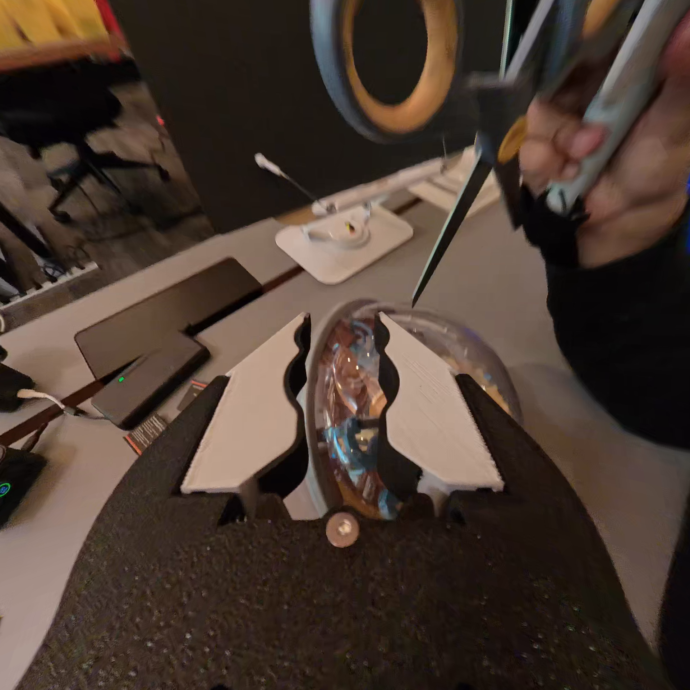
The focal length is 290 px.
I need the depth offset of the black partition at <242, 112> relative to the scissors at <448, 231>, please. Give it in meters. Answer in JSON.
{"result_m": 0.123}

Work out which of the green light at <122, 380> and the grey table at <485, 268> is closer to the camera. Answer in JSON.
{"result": "green light"}

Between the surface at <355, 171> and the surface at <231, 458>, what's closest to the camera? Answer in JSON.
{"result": "surface at <231, 458>"}

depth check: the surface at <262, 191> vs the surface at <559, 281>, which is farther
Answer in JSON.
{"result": "surface at <262, 191>"}

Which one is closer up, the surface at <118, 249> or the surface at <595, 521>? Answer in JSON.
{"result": "surface at <595, 521>"}

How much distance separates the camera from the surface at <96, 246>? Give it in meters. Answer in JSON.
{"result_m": 1.544}

